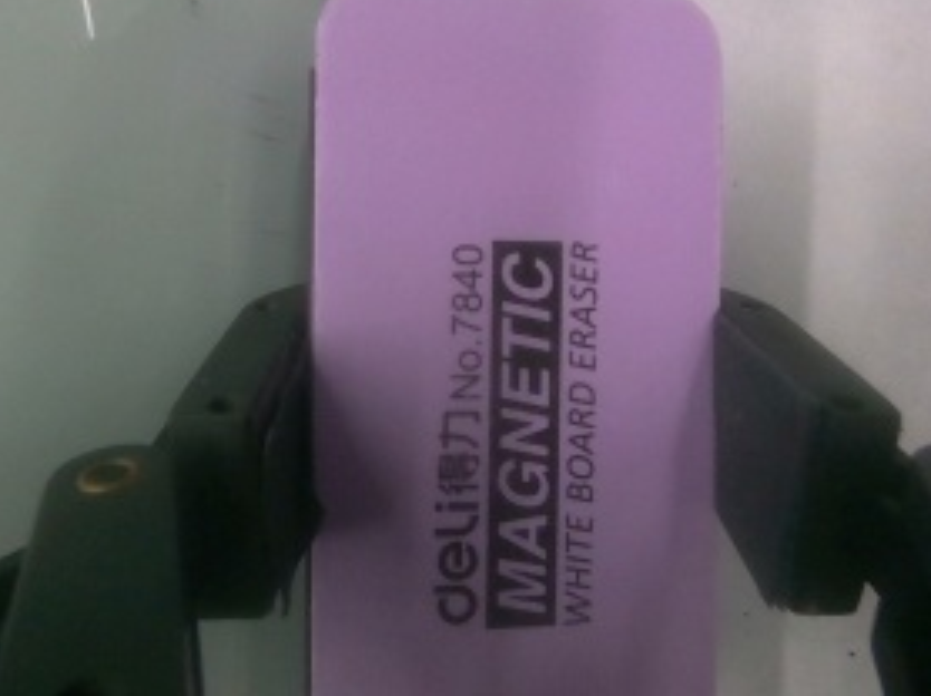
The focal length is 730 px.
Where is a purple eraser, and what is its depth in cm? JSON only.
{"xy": [517, 152], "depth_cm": 8.0}
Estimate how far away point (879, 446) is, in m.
0.064
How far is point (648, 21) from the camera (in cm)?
8.1
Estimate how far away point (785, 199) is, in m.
0.142
